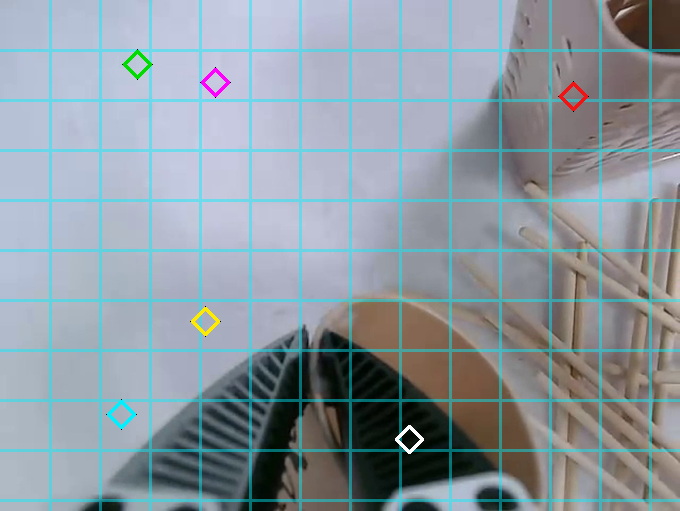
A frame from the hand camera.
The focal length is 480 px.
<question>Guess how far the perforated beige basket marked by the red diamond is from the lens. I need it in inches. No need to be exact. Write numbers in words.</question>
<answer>six inches</answer>
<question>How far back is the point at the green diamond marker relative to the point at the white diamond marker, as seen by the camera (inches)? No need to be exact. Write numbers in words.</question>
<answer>nine inches</answer>
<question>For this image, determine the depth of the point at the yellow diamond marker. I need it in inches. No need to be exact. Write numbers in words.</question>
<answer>twelve inches</answer>
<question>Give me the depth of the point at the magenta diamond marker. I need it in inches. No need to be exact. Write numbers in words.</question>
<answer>twelve inches</answer>
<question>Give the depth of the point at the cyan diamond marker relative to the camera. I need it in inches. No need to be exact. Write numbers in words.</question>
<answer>twelve inches</answer>
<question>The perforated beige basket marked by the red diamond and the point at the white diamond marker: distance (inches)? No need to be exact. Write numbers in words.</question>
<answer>five inches</answer>
